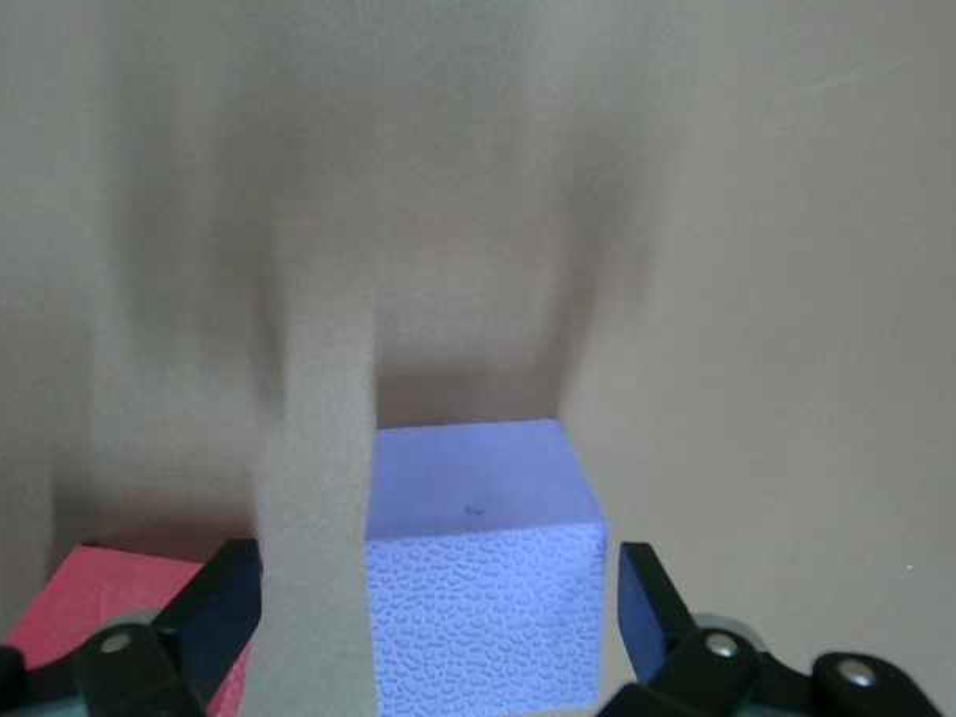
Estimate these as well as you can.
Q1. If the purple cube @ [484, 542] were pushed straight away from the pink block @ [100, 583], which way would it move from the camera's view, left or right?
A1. right

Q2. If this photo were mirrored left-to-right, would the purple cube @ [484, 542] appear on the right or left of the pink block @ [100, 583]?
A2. left

